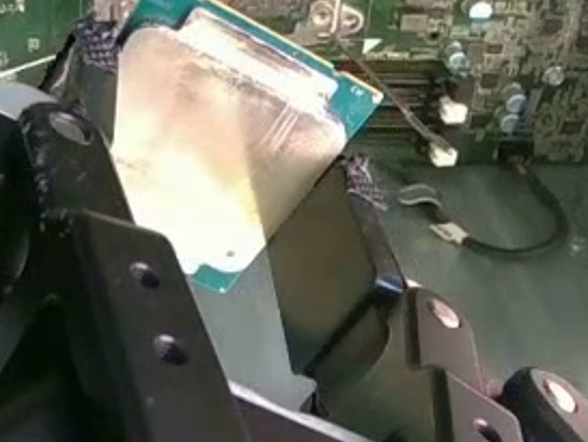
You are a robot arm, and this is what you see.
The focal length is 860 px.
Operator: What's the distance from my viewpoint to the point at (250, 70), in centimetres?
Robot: Depth: 13.9 cm.
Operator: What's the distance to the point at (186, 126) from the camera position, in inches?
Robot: The point at (186, 126) sits about 5.6 in away.
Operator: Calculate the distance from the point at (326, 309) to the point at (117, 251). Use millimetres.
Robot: 55 mm or so.
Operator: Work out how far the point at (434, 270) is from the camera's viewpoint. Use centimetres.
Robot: Around 32.3 cm.
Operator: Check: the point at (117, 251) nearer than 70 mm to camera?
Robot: no
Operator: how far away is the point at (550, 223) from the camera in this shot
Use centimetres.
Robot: Estimated at 34.3 cm.
